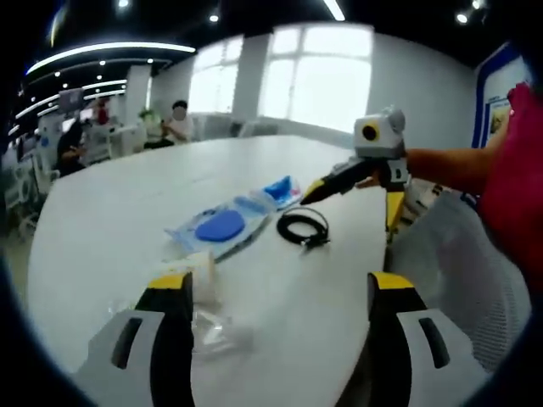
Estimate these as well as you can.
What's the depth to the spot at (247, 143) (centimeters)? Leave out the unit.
121

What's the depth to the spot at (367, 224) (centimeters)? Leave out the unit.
44

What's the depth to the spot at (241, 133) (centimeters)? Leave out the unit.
145

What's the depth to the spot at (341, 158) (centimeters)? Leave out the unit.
123

